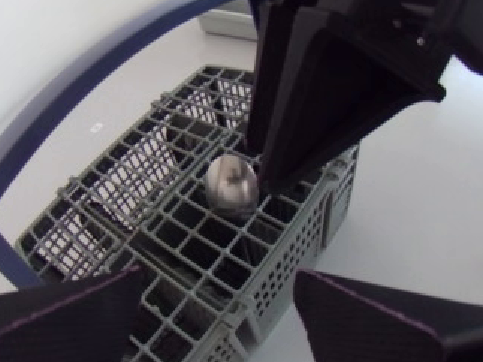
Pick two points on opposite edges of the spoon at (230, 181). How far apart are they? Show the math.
Real size ≈ 3.2 cm
Opposite edges: (230, 154), (230, 216)
Size in pixels = 216 − 154 = 62 px
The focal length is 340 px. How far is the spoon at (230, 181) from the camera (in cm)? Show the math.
Distance from the camera = focal length × real size / size in pixels = 340 × 3.2 / 62 = 17.5 cm
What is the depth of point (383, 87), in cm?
10.7
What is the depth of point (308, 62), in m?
0.100
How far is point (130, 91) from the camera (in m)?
0.505
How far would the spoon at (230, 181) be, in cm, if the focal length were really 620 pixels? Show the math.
Distance from the camera = focal length × real size / size in pixels = 620 × 3.2 / 62 = 32.0 cm
